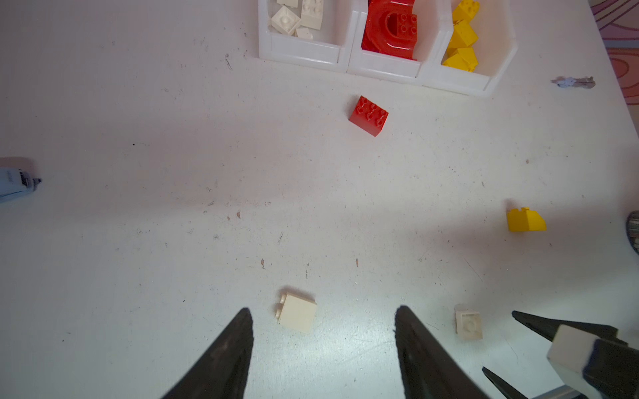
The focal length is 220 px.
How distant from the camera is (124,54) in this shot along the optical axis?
0.284 meters

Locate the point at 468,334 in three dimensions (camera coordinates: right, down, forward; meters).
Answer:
(0.202, 0.177, 0.304)

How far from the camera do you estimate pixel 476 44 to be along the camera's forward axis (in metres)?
0.376

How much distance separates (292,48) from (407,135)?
203 mm

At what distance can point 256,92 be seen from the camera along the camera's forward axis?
0.311 m

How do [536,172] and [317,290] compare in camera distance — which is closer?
[317,290]

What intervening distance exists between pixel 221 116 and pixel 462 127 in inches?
14.75

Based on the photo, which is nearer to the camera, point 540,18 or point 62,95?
point 62,95

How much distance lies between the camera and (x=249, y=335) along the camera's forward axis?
0.314 ft

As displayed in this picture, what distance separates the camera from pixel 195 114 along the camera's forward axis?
0.289 meters

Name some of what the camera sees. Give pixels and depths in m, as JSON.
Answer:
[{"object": "larger cream plastic brick", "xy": [297, 312], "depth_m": 0.259}]

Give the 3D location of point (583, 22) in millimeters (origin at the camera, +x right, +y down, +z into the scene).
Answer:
(584, -361, 495)

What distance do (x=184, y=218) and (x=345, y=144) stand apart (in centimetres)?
22.6

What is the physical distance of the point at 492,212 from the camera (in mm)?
355

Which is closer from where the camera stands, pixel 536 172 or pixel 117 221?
pixel 117 221

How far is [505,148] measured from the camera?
38.4 centimetres

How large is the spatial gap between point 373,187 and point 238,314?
0.261m

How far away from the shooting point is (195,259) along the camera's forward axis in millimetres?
260
